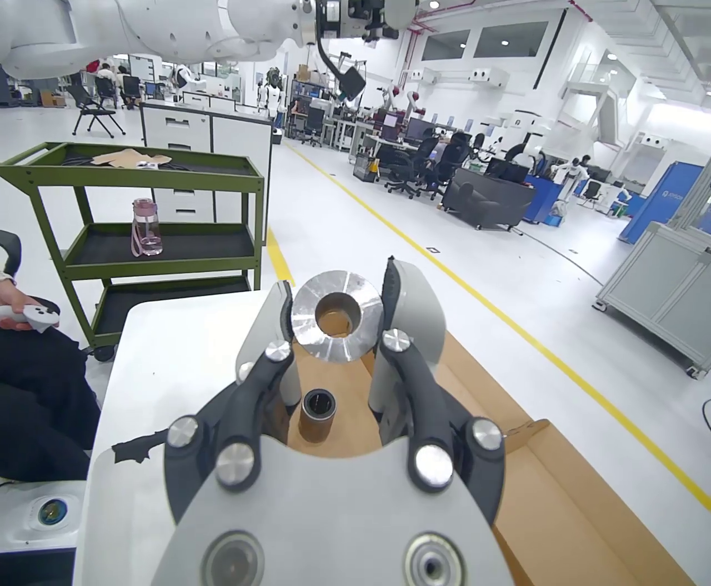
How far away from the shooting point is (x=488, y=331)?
163.9 cm

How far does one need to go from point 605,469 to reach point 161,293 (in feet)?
6.905

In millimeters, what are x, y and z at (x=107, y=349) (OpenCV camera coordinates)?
(-979, 271, 1030)

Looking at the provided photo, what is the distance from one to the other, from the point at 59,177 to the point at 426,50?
783.6 cm

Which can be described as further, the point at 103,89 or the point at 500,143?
the point at 103,89

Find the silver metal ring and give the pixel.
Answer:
(336, 349)

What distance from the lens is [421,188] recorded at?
13.520ft

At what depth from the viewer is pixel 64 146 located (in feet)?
2.674

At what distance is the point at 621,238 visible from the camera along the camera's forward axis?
4.206m

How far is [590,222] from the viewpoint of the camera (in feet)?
15.148

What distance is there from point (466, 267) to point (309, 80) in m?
5.490

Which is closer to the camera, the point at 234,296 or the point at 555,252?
the point at 234,296

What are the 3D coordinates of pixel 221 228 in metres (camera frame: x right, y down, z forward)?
(-0.599, -0.258, 1.237)

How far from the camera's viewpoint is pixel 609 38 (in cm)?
396.5

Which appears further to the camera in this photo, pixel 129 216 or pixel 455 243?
pixel 455 243

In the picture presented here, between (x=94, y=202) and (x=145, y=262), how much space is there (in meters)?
1.921

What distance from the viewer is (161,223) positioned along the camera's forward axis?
1.130 metres

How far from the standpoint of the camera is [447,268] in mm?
2233
